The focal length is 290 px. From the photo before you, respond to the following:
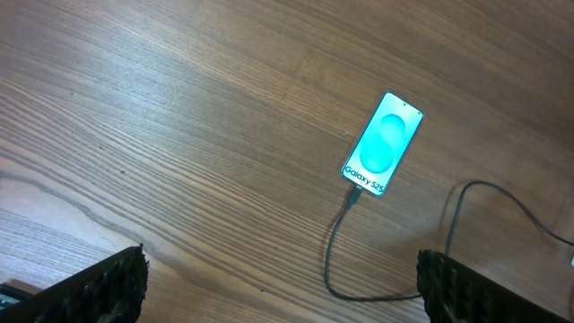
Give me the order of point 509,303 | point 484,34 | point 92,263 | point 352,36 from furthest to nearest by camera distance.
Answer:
point 484,34
point 352,36
point 92,263
point 509,303

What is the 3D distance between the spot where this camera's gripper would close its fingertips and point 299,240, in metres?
0.33

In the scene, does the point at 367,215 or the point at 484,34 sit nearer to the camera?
the point at 367,215

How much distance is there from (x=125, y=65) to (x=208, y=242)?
0.27m

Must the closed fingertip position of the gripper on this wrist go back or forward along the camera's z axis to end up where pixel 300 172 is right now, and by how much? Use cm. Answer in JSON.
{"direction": "forward", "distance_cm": 32.2}

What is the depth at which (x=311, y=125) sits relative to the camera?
423 millimetres

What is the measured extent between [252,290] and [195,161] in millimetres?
194

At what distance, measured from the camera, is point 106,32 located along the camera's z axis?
39.2 centimetres

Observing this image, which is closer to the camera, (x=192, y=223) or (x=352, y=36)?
(x=192, y=223)

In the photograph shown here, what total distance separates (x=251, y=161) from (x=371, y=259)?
22.6 centimetres

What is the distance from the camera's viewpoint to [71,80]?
1.259ft

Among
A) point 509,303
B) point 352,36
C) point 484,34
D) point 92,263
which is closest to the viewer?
point 509,303

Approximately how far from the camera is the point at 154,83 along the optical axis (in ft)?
1.30

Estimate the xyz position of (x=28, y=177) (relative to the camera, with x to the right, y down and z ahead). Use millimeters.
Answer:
(-336, 19, 373)

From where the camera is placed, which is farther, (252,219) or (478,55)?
(478,55)

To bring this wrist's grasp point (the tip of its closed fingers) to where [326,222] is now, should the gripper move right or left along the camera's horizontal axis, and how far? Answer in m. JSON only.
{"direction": "right", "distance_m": 0.056}

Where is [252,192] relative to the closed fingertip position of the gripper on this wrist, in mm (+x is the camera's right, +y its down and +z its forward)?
(-48, 8, 313)

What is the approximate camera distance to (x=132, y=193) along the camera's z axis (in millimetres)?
388

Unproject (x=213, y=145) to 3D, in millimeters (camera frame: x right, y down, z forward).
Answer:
(-102, -23, 404)

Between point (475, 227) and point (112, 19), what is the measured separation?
61.2 centimetres

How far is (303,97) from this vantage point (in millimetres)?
424

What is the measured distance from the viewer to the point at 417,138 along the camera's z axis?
44.3 cm

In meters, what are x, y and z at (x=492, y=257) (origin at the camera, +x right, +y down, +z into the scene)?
(0.320, 0.149, 0.449)

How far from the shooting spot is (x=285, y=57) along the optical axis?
0.42m

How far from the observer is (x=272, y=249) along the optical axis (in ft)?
1.34

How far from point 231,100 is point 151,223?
0.20 m

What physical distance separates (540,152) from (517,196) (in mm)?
84
